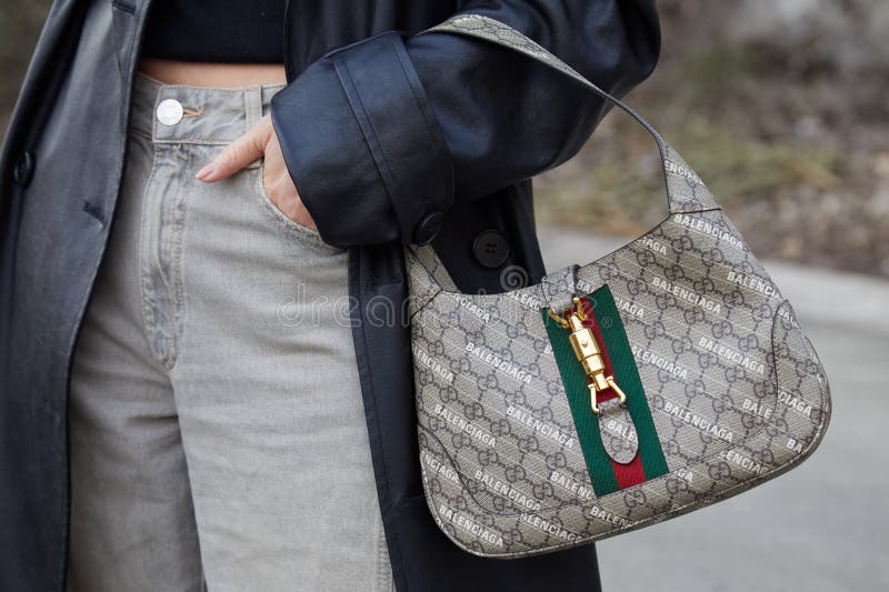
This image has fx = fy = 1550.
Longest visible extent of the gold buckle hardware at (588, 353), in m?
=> 0.080m
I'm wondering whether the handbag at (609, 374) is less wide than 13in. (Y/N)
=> Y
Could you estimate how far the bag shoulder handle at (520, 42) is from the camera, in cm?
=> 103.8cm
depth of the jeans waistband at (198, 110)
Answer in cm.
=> 113.7cm
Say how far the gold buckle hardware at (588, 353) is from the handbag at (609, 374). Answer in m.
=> 0.021m
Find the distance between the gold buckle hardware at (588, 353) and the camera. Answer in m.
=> 1.051m
